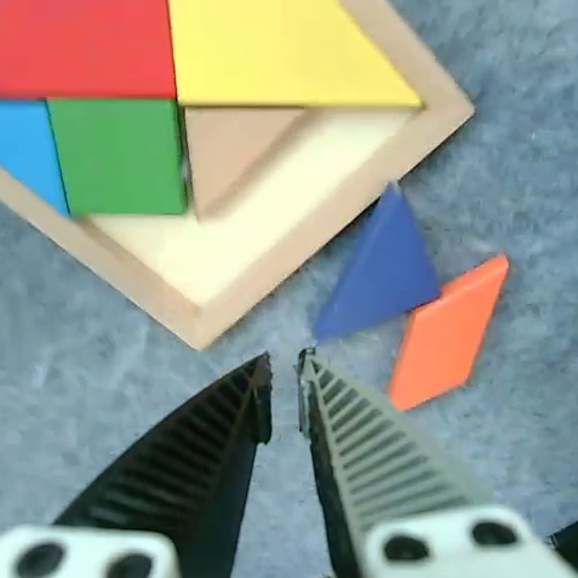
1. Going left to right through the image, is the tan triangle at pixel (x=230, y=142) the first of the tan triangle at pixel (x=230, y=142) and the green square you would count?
no
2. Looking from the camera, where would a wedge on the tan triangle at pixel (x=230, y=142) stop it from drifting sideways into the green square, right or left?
left
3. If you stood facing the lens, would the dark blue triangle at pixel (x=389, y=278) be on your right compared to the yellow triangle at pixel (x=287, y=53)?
no
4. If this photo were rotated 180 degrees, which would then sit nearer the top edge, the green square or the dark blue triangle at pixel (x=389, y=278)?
the dark blue triangle
